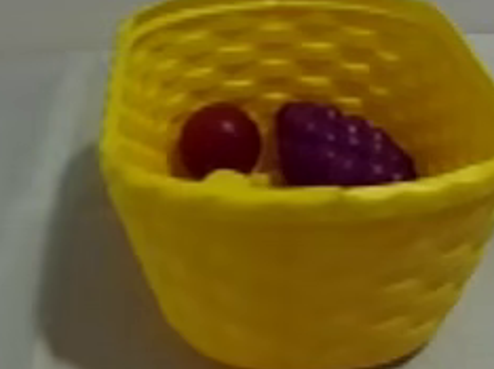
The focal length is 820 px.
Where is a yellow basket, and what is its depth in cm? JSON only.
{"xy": [307, 279], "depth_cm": 32.1}
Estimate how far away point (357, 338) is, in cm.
35.0
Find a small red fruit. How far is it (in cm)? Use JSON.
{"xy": [218, 131], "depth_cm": 48.5}
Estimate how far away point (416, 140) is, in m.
0.464
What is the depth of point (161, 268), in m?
0.349
